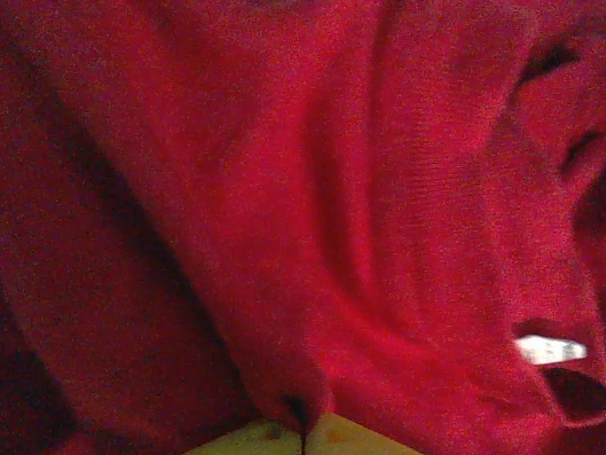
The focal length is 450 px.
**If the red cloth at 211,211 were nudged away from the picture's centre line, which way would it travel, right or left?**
Left

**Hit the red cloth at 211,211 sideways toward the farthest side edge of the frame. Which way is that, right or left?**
Right

